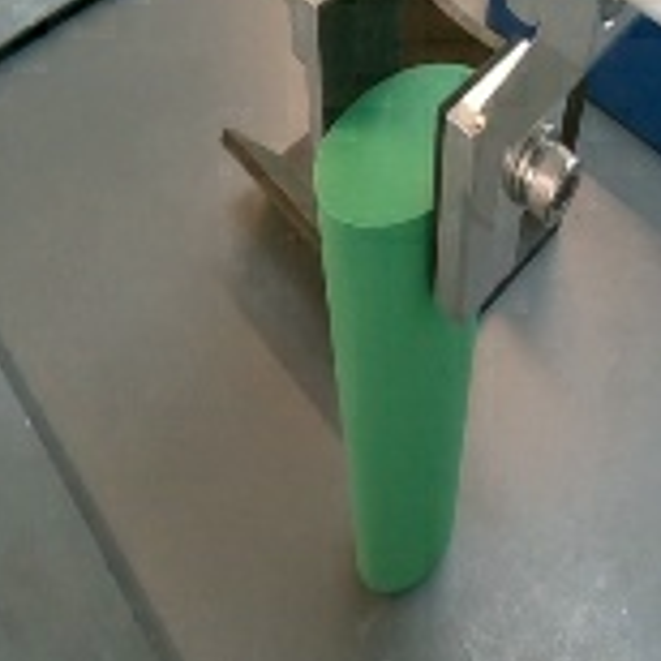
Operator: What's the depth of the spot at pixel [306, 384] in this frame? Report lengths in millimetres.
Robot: In camera coordinates, the spot at pixel [306, 384] has a depth of 291 mm.
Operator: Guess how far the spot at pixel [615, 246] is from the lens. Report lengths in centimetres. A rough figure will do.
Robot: From the lens, the spot at pixel [615, 246] is about 31 cm away.
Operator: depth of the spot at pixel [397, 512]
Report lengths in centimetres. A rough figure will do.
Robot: Relative to the camera, the spot at pixel [397, 512] sits at a depth of 21 cm.
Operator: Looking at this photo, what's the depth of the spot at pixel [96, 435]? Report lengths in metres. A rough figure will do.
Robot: The estimated depth of the spot at pixel [96, 435] from the camera is 0.29 m.
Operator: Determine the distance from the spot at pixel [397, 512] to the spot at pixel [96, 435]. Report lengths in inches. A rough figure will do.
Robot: The distance of the spot at pixel [397, 512] from the spot at pixel [96, 435] is about 6 in.
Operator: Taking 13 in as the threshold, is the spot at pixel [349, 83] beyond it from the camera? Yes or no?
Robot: no
